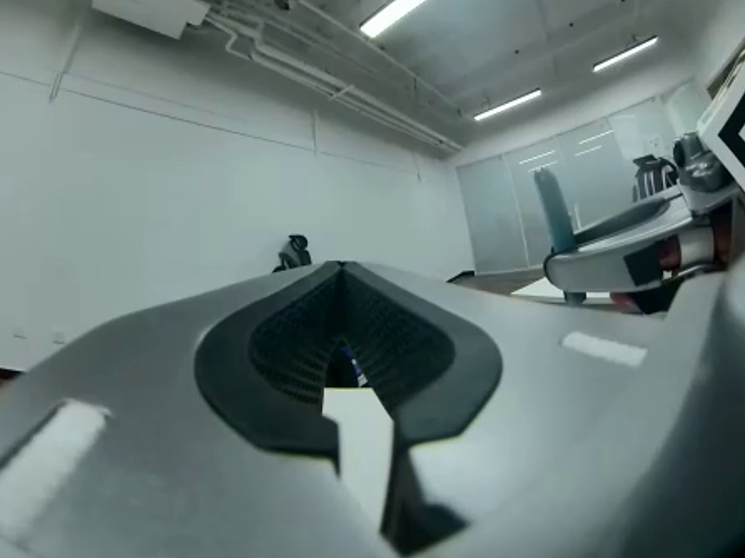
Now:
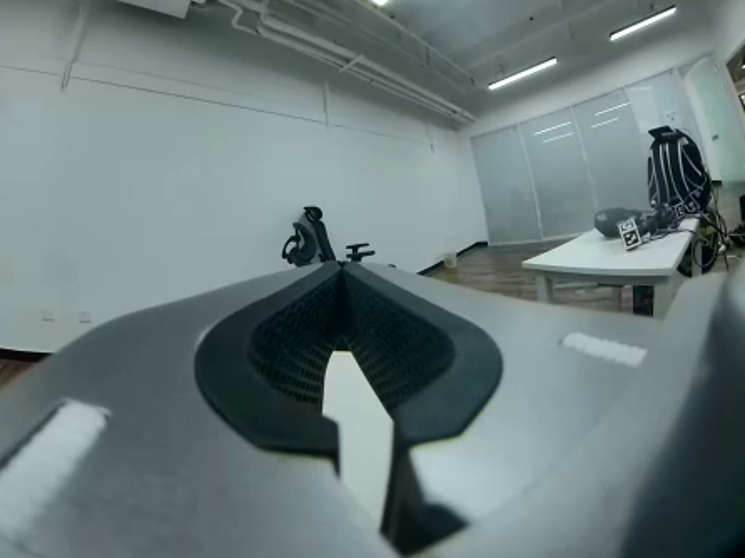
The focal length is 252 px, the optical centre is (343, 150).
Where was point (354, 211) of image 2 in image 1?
[340, 238]
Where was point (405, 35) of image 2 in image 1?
[394, 66]
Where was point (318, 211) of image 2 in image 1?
[303, 239]
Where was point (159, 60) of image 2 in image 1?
[150, 80]
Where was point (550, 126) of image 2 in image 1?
[535, 155]
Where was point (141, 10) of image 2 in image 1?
[136, 28]
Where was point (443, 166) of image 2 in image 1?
[430, 195]
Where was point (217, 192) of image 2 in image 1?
[202, 218]
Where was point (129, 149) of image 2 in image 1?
[114, 168]
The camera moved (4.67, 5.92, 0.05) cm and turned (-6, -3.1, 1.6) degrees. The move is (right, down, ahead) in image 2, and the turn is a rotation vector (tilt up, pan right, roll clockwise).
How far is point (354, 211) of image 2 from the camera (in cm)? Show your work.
In image 1: (340, 238)
Lens distortion: small
With the camera's turn undone = (340, 238) rotated by (6, 3.1, -1.6) degrees = (356, 209)
Shift in x = 356 − 354 = 2 px, too small to triangulate
Estimated depth ≈ 701.3 cm
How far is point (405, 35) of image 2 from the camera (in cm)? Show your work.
In image 1: (394, 66)
Lens distortion: small
With the camera's turn undone = (394, 66) rotated by (6, 3.1, -1.6) degrees = (408, 33)
Shift in x = 408 − 405 = 3 px, too small to triangulate
Estimated depth ≈ 882.0 cm
